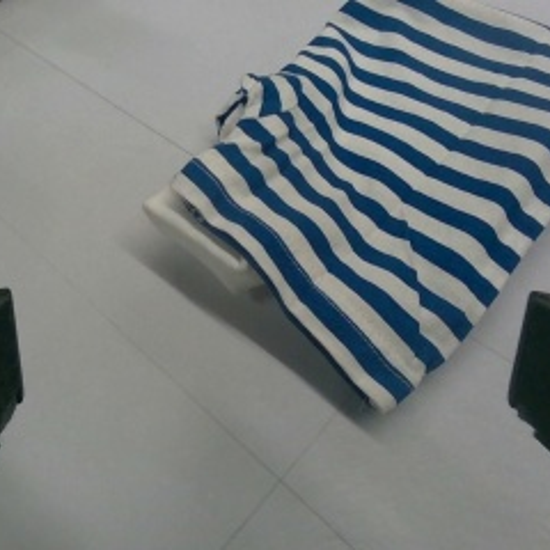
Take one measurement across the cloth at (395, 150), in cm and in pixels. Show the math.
Real span ~ 14.0 cm
Endpoints: (287, 64), (524, 253)
Apparent span = sqrt((524 - 287)**2 + (253 - 64)**2) = 303 px
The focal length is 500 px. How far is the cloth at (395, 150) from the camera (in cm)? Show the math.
Depth = focal length * real span / apparent span = 500 * 14.0 / 303 = 23.1 cm
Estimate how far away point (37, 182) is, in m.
0.26
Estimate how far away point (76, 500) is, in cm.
18.1
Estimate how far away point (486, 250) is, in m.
0.19
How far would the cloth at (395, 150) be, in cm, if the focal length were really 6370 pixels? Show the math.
Depth = focal length * real span / apparent span = 6370 * 14.0 / 303 = 294.3 cm
